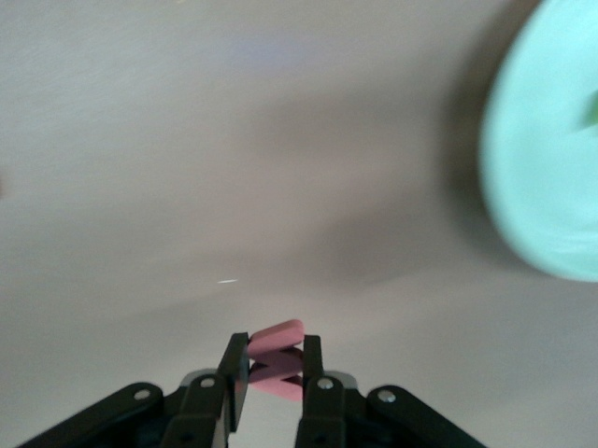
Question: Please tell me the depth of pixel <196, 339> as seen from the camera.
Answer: 258 millimeters.

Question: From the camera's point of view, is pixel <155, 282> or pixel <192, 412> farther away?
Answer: Pixel <155, 282>.

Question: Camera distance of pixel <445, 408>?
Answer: 299 millimeters.

